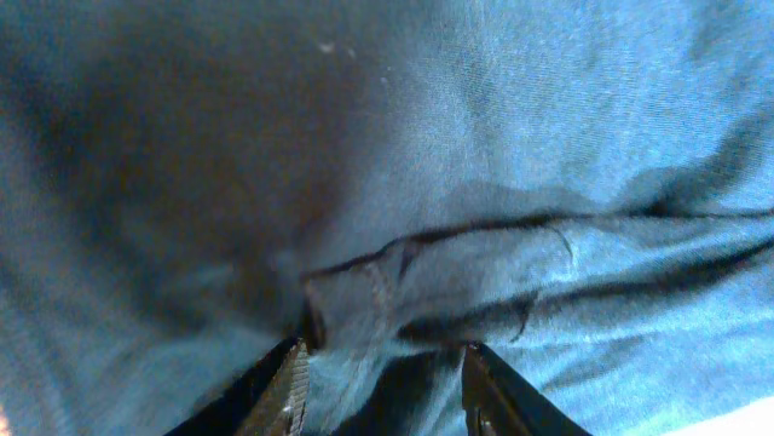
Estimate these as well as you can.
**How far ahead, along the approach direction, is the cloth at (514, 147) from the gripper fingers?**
22 millimetres in the pointing direction.

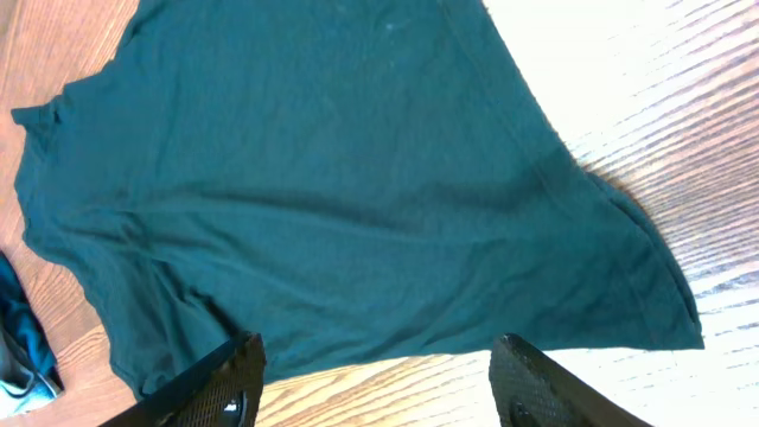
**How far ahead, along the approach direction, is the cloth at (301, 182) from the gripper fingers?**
218 millimetres in the pointing direction.

